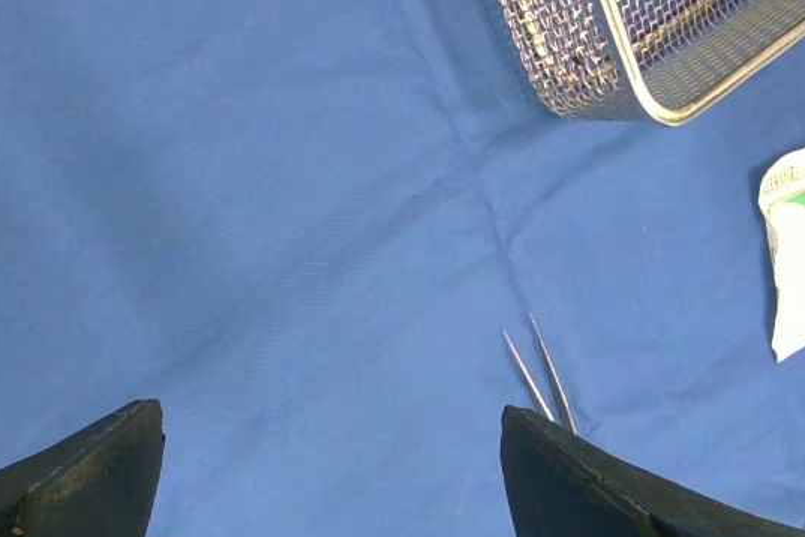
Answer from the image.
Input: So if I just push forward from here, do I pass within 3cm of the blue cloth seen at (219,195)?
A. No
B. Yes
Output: A.
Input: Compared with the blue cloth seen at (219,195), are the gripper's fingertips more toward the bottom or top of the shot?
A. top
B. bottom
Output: B.
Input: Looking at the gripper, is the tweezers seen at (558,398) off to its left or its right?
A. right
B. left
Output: A.
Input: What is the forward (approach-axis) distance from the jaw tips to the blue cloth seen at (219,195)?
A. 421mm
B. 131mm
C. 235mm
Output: B.
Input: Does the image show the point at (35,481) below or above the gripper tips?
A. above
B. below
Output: B.
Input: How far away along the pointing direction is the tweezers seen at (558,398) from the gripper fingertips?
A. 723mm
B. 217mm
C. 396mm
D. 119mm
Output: D.
